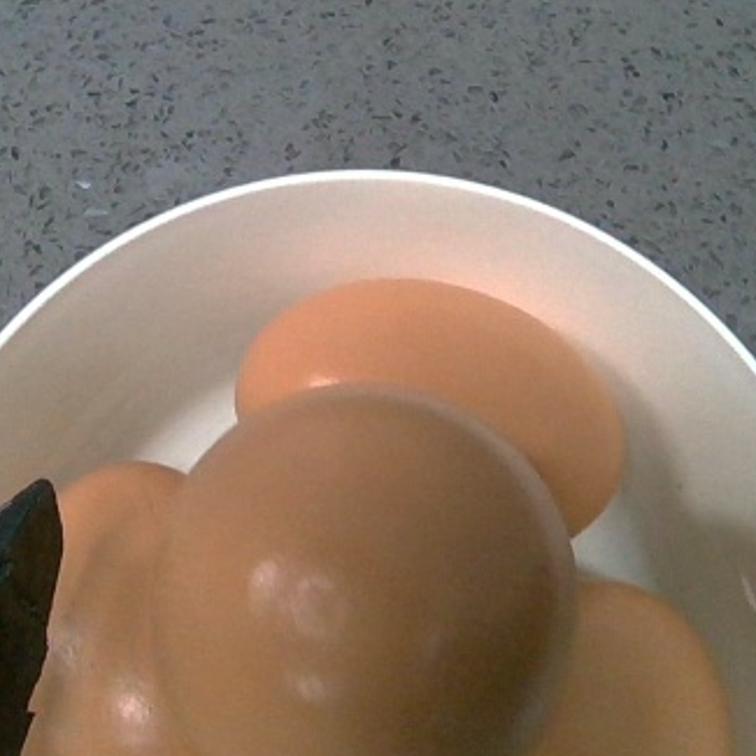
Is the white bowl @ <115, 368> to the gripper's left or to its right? Left.
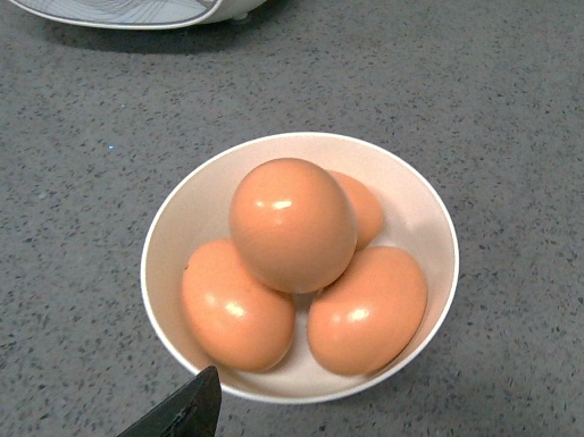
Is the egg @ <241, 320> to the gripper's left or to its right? Left.
